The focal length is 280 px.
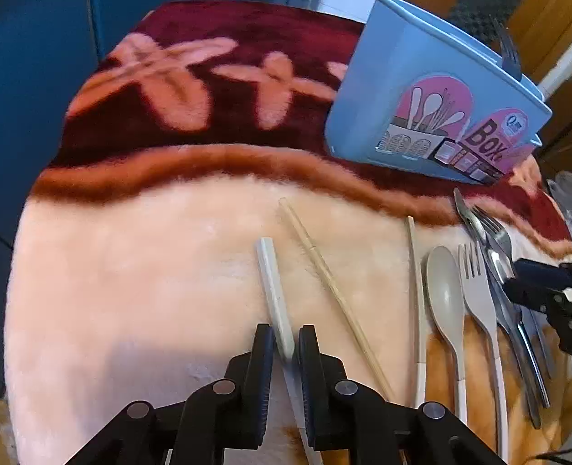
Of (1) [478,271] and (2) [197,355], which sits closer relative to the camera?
(2) [197,355]

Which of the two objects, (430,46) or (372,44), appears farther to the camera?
(372,44)

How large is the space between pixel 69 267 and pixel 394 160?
210mm

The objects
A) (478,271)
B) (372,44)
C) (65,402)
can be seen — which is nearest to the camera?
(65,402)

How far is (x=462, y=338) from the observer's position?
129mm

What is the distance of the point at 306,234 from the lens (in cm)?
14.4

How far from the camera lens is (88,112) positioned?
0.514 feet

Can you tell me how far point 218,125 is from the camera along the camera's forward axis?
17.3cm

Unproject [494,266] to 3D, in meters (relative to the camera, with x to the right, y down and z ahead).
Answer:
(0.151, 0.021, 0.162)

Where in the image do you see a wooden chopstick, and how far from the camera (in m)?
(327, 272), 0.137 m

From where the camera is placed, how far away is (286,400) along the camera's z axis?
0.107m

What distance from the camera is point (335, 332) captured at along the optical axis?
0.125 m

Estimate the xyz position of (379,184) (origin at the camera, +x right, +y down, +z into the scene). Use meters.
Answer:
(0.061, -0.032, 0.175)

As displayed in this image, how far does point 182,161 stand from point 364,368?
5.72 inches

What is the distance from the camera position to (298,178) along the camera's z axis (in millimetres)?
161

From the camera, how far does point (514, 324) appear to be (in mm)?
147

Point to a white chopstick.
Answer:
[272,276]

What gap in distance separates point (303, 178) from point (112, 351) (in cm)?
13.5

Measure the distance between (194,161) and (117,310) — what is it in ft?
0.295
